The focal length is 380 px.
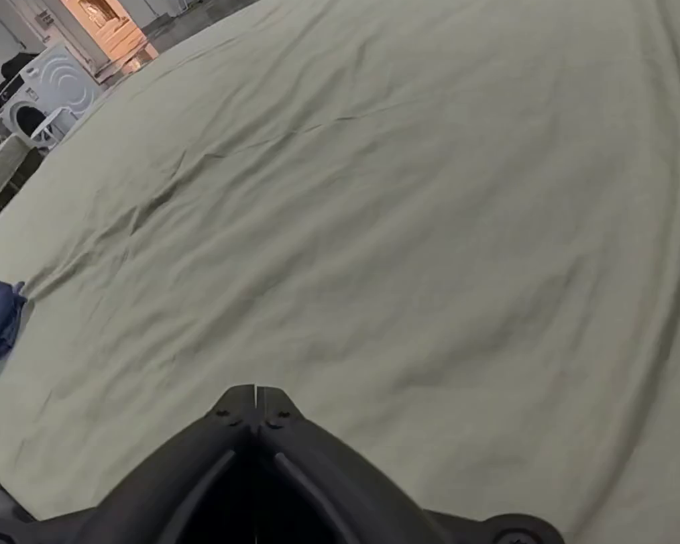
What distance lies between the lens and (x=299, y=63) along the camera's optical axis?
1.450ft

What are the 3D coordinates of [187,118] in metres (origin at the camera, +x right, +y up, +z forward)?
(-0.213, 0.221, 0.485)

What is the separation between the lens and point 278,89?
41.3 cm

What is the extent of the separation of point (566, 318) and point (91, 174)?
67.2 cm

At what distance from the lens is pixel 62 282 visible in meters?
0.35

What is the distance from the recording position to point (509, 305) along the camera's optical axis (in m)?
0.18

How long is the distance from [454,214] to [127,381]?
0.780 feet

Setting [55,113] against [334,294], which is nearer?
[334,294]

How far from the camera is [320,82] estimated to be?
0.38 m

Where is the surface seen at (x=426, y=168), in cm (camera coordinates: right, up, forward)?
(6.0, 6.8, 24.8)

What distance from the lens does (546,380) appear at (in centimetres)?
15.2

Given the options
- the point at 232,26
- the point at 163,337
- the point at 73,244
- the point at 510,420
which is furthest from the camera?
the point at 232,26

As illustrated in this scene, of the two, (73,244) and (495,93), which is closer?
(495,93)

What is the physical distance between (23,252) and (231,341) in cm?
51.6

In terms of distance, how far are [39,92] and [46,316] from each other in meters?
2.58

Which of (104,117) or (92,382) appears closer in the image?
(92,382)

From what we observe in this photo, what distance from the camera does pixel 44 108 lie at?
187.4cm

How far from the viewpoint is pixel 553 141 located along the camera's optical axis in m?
0.22

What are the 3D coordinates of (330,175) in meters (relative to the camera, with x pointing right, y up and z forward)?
(-0.006, 0.072, 0.281)

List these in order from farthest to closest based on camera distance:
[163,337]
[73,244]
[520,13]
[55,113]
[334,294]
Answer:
[55,113] → [73,244] → [520,13] → [163,337] → [334,294]

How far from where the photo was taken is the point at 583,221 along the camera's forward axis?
183 millimetres

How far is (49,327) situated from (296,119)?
1.086 feet

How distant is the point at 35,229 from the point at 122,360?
1.544ft
